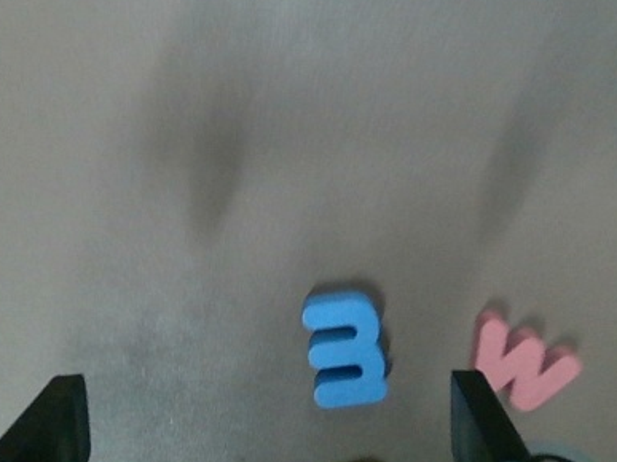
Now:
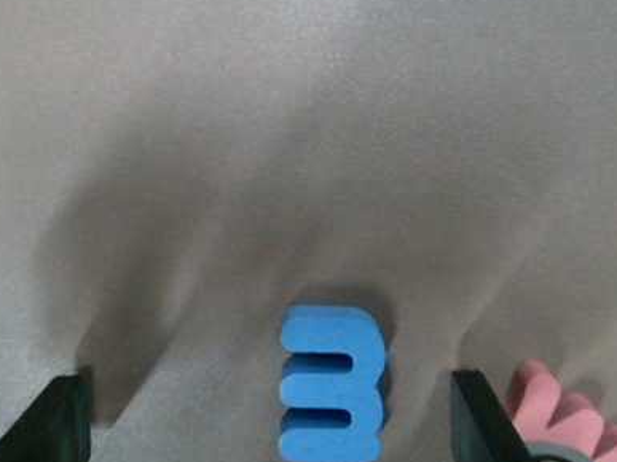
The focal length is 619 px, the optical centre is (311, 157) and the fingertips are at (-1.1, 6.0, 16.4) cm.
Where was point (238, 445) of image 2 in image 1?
[287, 402]
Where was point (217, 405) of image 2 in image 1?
[266, 375]
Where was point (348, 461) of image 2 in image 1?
[366, 401]
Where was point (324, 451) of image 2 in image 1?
[347, 396]
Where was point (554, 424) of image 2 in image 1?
[507, 353]
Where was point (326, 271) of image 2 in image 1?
[328, 269]
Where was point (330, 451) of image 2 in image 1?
[352, 396]
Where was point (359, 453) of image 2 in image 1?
[372, 394]
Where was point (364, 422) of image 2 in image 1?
[372, 372]
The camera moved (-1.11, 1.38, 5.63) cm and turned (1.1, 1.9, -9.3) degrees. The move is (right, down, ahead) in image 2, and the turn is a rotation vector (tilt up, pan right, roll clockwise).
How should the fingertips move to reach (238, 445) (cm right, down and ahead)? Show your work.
In image 1: (287, 402)
Lens distortion: small
With the camera's turn undone = (287, 402) rotated by (-1.1, -1.9, 9.3) degrees = (226, 408)
Parallax in y = 408 - 445 = -37 px
Pixels from centre = 408 - 157 = 251 px
Depth = (focal length * move down - pixels from centre * move ahead) / parallax = (619 * 1.38 - 251 * 5.63) / (-37) = (854.22 - 1413.13) / (-37) = -558.91 / (-37) = 15.1 cm
Right of the camera = (x - centre x) * depth / focal length = (238 - 311) * 15.1 / 619 = -1.8 cm
Down from the camera = (y - centre y) * depth / focal length = (445 - 157) * 15.1 / 619 = 7.0 cm
From the fingertips = (right, down, depth) - fingertips = (-1.8, 7.0, 15.1) - (-1.1, 6.0, 16.4) = (-0.7, 1.0, -1.3) cm
If I closed now, would that point be between the fingertips? yes
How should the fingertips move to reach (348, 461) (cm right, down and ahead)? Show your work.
In image 1: (366, 401)
Lens distortion: small
With the camera's turn undone = (366, 401) rotated by (-1.1, -1.9, 9.3) degrees = (304, 419)
Parallax in x = 304 - 348 = -44 px
Pixels from centre = 304 - 311 = -7 px
Depth = (focal length * move right - pixels from centre * move ahead) / parallax = (619 * (-1.11) - (-7) * 5.63) / (-44) = (-687.09 - (-39.41)) / (-44) = -647.68 / (-44) = 14.7 cm
Right of the camera = (x - centre x) * depth / focal length = (348 - 311) * 14.7 / 619 = 0.9 cm
Down from the camera = (y - centre y) * depth / focal length = (461 - 157) * 14.7 / 619 = 7.2 cm
From the fingertips = (right, down, depth) - fingertips = (0.9, 7.2, 14.7) - (-1.1, 6.0, 16.4) = (2.0, 1.2, -1.7) cm
If I closed now, would that point be between the fingertips? maybe
